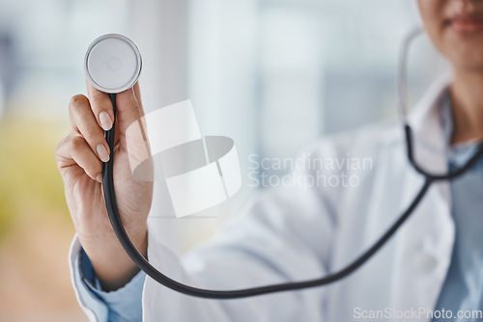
The image puts the surface at [85, 201] at a depth of 54.4 cm.
The 3D distance between the surface at [112, 148] and the stethoscope chest piece at [112, 63] comes to 6.7 cm.
The 3D distance between the surface at [203, 174] and the surface at [85, 201] comes to 10.0 cm.
Relative to the camera, the stethoscope chest piece sits at a depth of 52.2 cm.
Along the camera's viewing axis, the surface at [203, 174] is 57.8 cm out.
